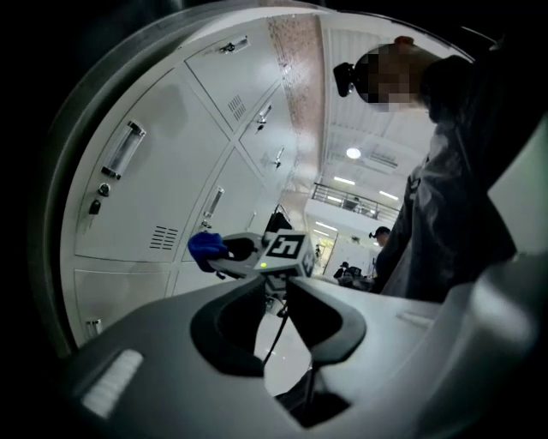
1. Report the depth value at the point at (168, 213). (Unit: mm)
265
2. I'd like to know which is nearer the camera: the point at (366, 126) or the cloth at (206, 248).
cloth at (206, 248)
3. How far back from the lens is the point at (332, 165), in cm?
510.3
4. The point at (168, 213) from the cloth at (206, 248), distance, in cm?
16.4
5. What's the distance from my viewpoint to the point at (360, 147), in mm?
3952
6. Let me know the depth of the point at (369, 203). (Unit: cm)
516.0
